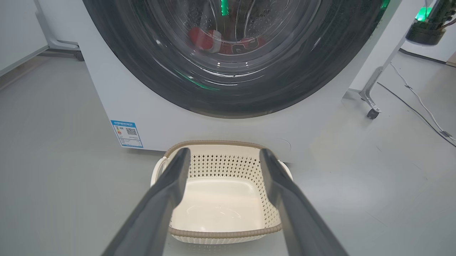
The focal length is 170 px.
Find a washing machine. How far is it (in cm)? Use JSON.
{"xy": [214, 69], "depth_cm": 35.9}
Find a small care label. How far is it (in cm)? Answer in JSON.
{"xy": [125, 129], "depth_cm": 46.6}
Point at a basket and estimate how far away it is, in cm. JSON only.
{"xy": [225, 213], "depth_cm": 43.9}
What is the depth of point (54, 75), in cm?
74.5
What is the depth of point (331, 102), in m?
0.401
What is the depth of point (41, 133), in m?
0.532
